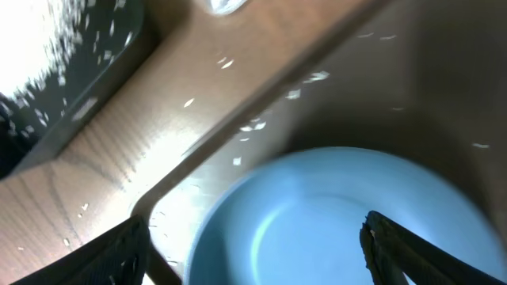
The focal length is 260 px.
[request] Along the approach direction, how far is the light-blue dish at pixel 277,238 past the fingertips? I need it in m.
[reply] roughly 0.090 m
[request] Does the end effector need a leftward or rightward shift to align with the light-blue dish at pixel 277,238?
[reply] right
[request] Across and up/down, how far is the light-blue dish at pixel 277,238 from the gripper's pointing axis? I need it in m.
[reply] 0.022 m to the right, 0.092 m down
